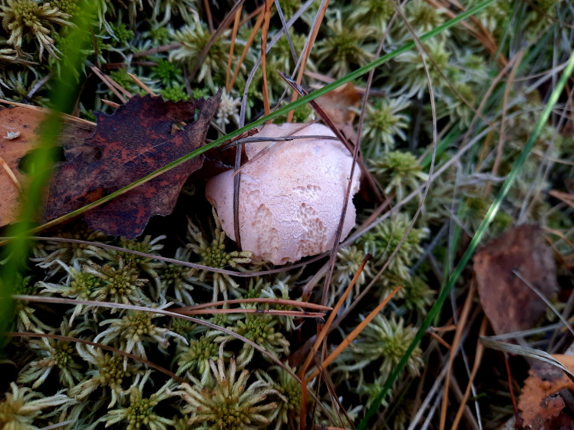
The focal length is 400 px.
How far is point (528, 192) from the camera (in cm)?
17.0
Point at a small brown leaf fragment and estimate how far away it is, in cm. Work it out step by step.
Location: (131, 162)
Edges: (44, 220), (220, 93)
Apparent size = sqrt((220 - 44)**2 + (220 - 93)**2) = 217 px
Actual size ~ 6.0 cm
Distance = focal length * actual size / apparent size = 400 * 6.0 / 217 = 11.1 cm
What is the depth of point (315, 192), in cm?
12.1
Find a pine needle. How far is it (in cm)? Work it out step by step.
Location: (354, 334)
Edges: (310, 380), (400, 285)
Apparent size = sqrt((400 - 310)**2 + (380 - 285)**2) = 131 px
Actual size ~ 4.0 cm
Distance = focal length * actual size / apparent size = 400 * 4.0 / 131 = 12.2 cm
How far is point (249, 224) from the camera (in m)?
0.119
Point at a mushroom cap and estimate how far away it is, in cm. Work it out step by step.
Location: (289, 195)
Edges: (232, 239), (347, 150)
Apparent size = sqrt((347 - 232)**2 + (239 - 150)**2) = 145 px
Actual size ~ 4.4 cm
Distance = focal length * actual size / apparent size = 400 * 4.4 / 145 = 12.1 cm
